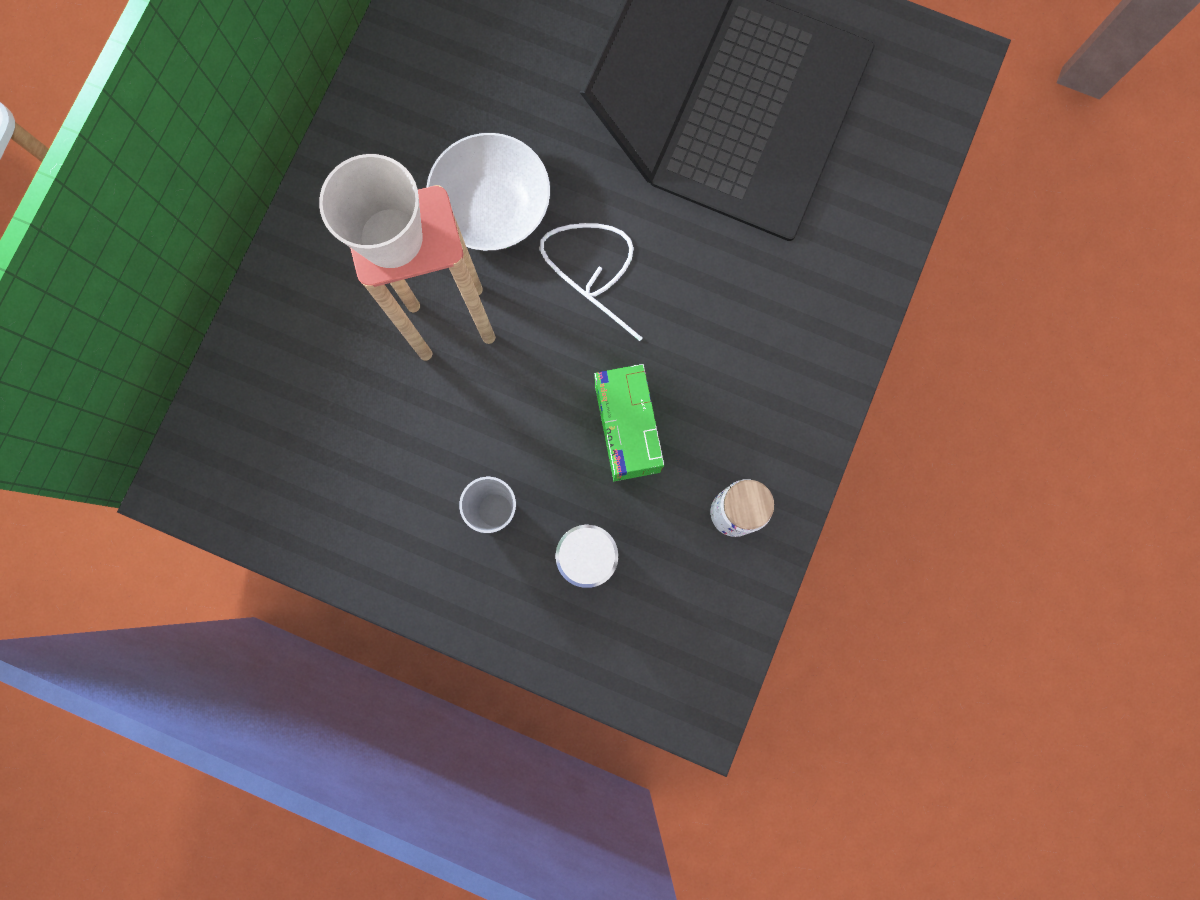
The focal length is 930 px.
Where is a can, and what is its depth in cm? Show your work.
Location: (586, 556)
Endpoints: (587, 525), (587, 587)
Apparent size = 587 - 525 = 62 px
Physical size ≈ 7.2 cm
Depth = focal length · physical size / apparent size = 930 · 7.2 / 62 = 108.0 cm
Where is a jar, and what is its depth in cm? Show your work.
Location: (742, 508)
Endpoints: (730, 485), (753, 531)
Apparent size = √((753 - 730)² + (531 - 485)²) = 51 px
Physical size ≈ 5.9 cm
Depth = focal length · physical size / apparent size = 930 · 5.9 / 51 = 107.6 cm
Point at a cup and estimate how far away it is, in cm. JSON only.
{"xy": [487, 504], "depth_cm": 121.0}
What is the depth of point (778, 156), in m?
1.271
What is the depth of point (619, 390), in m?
1.158
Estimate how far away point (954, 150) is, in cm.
128.6
